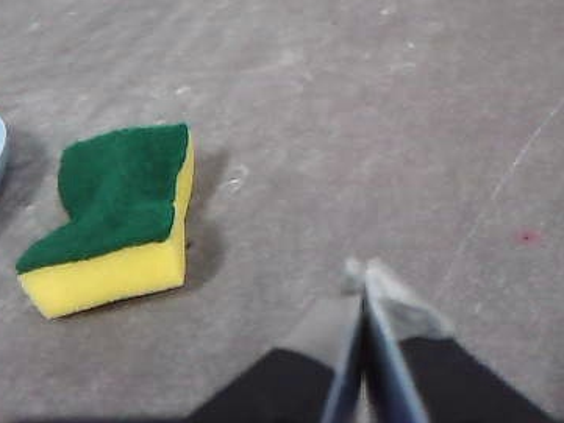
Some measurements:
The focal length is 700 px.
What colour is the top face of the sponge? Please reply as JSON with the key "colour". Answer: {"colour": "dark green"}
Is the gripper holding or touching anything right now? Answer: No, nothing
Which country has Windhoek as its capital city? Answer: Namibia
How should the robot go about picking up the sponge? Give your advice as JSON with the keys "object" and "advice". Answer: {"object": "sponge", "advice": "Close the fingers gently on opposite sides, since it is soft and will squash, then lift it straight up."}
From this vantage point, how far off is the sponge at pixel [121, 217] in inches? A rough figure will do. Answer: 13
Quick one: depth of the spot at pixel [539, 194] in inches? A rough figure will do. Answer: 12
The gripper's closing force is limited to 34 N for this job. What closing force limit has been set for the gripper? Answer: 34 N
Range to the spot at pixel [127, 302] in inches? A rough figure will do. Answer: 13
